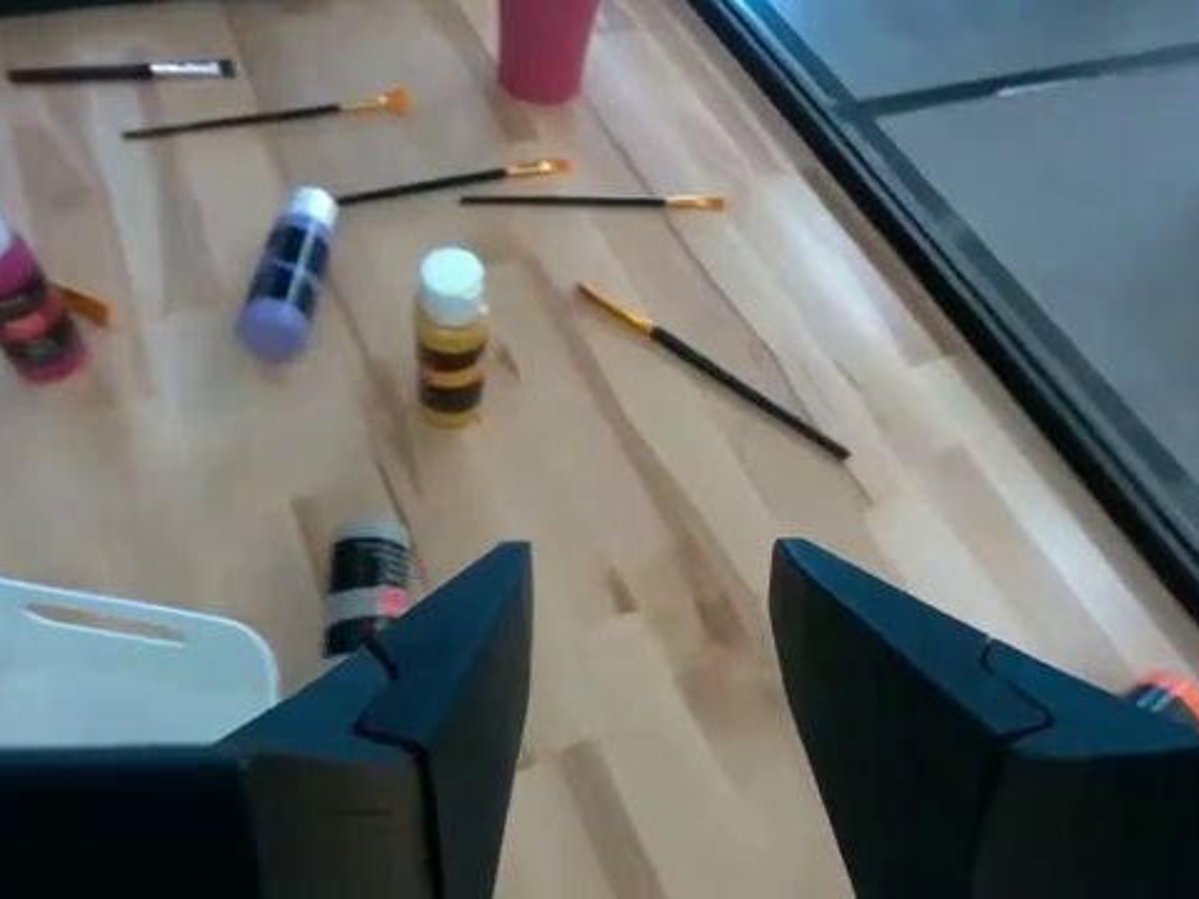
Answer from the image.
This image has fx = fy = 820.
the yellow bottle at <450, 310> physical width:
30 mm
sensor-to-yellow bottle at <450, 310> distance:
345 mm
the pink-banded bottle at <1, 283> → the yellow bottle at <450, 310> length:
192 mm
